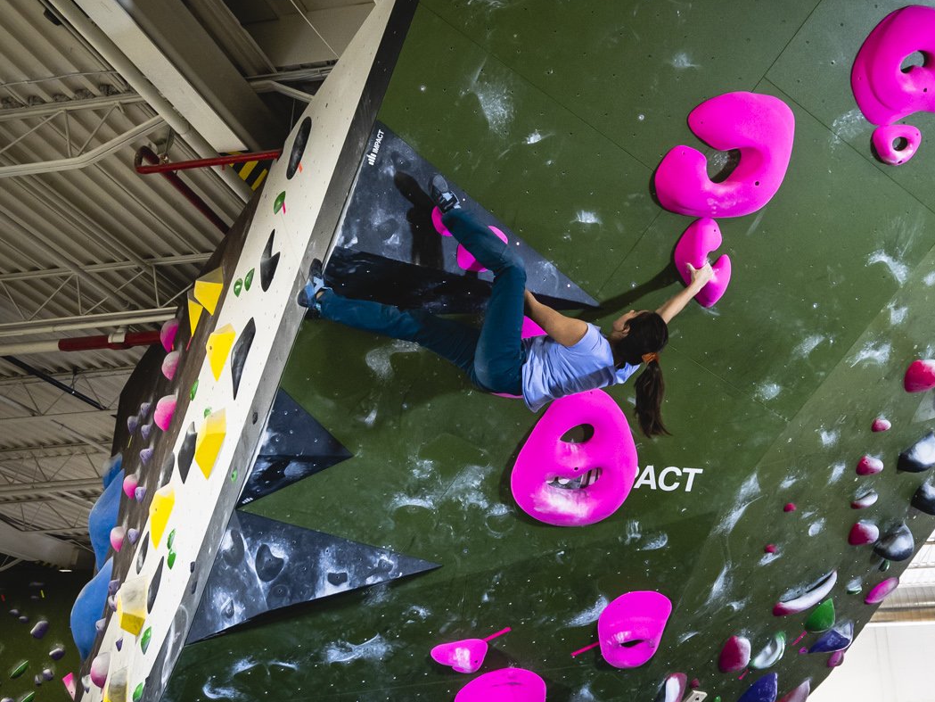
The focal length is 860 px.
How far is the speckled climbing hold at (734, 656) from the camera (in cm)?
451.6
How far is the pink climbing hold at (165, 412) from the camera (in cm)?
477.7
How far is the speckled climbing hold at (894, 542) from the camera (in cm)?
458.6
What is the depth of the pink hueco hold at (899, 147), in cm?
309.4
